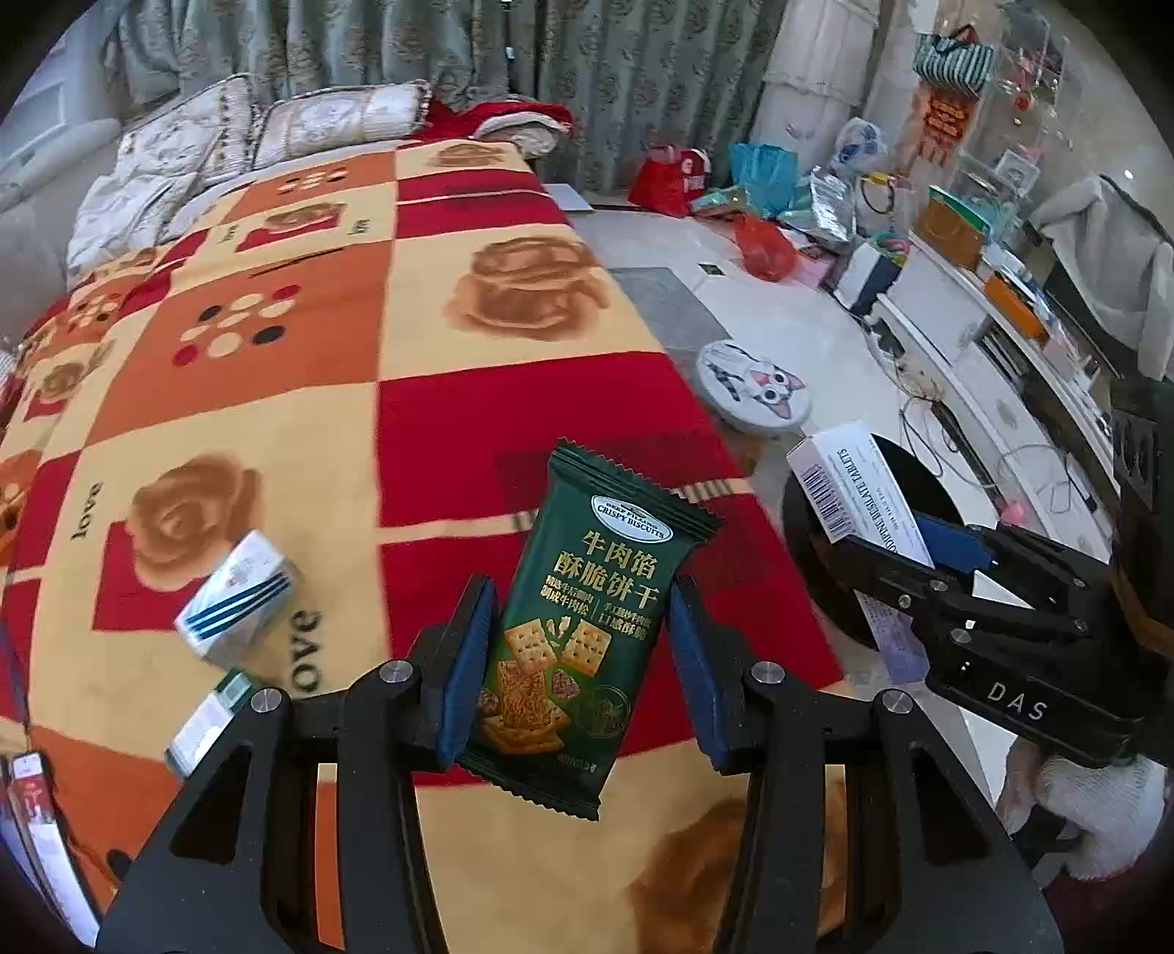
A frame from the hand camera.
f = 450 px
Input: Looking at the green biscuit packet, how wide is it? Use cm.
Output: 3.7 cm.
